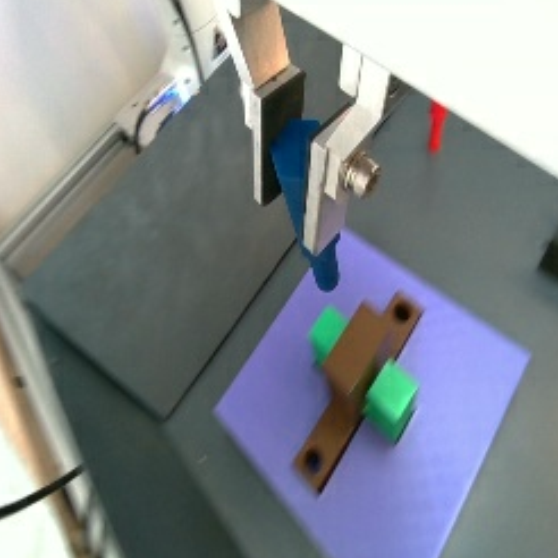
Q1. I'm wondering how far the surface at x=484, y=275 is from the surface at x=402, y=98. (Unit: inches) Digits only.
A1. 10.9

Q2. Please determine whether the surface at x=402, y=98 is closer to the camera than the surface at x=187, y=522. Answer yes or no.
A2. no

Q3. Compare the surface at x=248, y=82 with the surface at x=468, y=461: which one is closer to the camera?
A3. surface at x=248, y=82

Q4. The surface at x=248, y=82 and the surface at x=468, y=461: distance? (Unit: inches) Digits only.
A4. 12.4

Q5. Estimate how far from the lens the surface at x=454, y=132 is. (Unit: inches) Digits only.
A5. 21.6

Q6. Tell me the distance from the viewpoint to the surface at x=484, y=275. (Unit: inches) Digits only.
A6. 17.5

